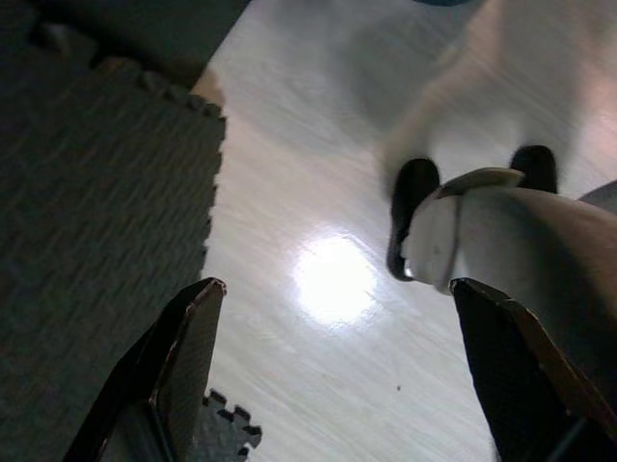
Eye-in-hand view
**How far into the scene is the foam mat seen at [95, 220], counting from the camera?
A. 36 centimetres B. 21 centimetres**
A.

**How far into the scene is the pale floor seen at [318, 173], counting from the camera?
A. 62 centimetres B. 32 centimetres**
A.

**How far into the scene is the spot at [399, 180], counting from the camera?
A. 38 centimetres B. 97 centimetres C. 61 centimetres**
C.

**How far into the scene is the spot at [515, 353], counting from the camera?
A. 5 centimetres B. 8 centimetres**
B.

